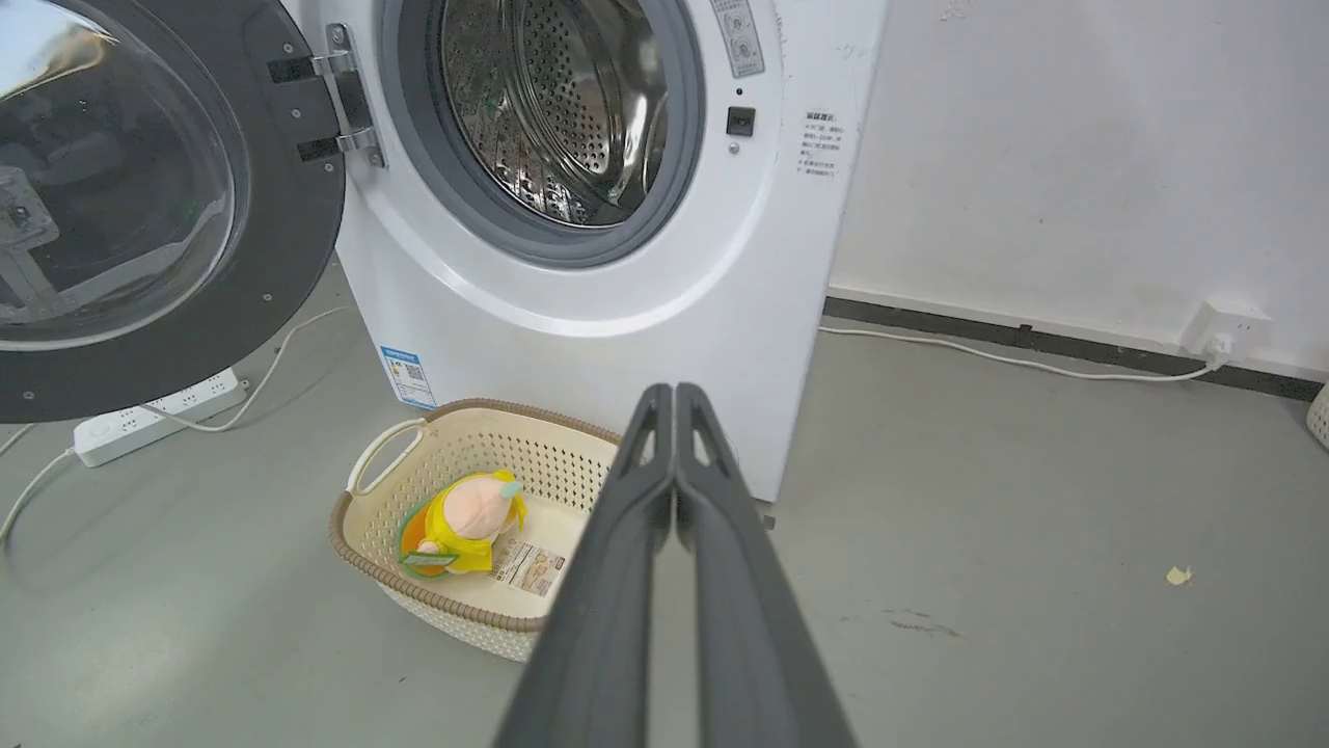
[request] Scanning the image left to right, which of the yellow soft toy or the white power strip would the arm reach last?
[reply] the yellow soft toy
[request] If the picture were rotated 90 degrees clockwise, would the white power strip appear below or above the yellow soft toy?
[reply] above
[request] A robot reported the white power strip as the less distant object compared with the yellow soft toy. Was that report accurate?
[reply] no
